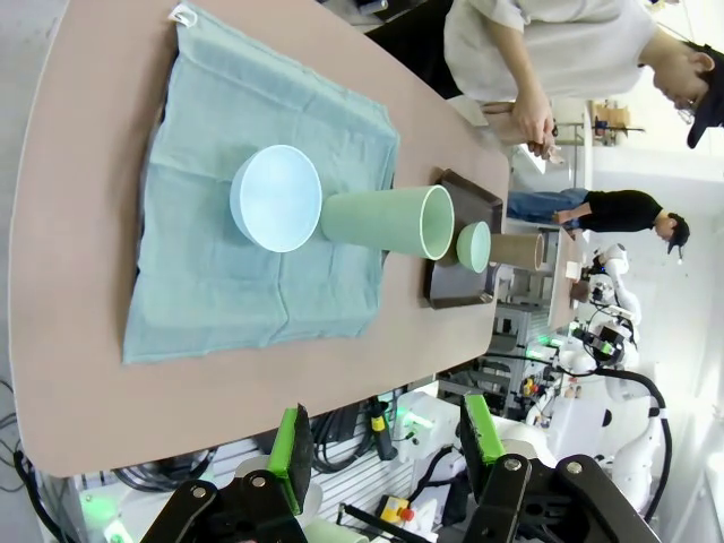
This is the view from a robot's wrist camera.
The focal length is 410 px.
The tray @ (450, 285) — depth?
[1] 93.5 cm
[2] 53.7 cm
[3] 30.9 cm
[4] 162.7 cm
1

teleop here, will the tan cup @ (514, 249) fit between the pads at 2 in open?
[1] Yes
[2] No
2

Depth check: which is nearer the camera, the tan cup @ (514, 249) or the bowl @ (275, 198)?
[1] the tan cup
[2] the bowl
2

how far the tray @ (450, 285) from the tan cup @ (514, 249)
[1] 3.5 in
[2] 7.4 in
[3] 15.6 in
2

